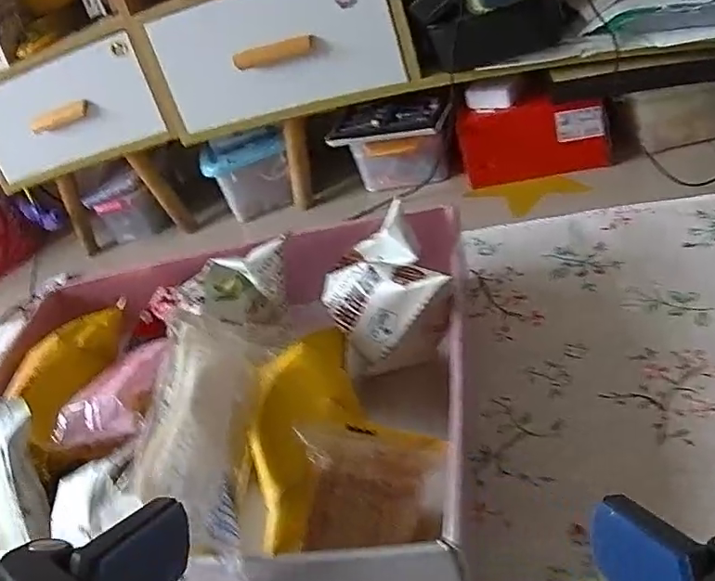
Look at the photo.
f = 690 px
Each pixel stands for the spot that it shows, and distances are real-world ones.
(1) Measure pixel (635, 475) to pixel (149, 25), straight line.
Solution: around 97.6 cm
(2) Looking at this photo, what's the depth of pixel (530, 104)?
Solution: around 100.2 cm
(3) Let me know the depth of pixel (640, 528).
Solution: around 10.6 cm
(4) From the camera's point of view, which is nearer: pixel (635, 475) or pixel (96, 11)?
Solution: pixel (635, 475)
(5) Which is nearest the camera out of pixel (50, 56) and pixel (561, 337)?
Solution: pixel (561, 337)
(6) Given 70 cm, is pixel (149, 25) nearer the camera than that? Answer yes or no.
Solution: no
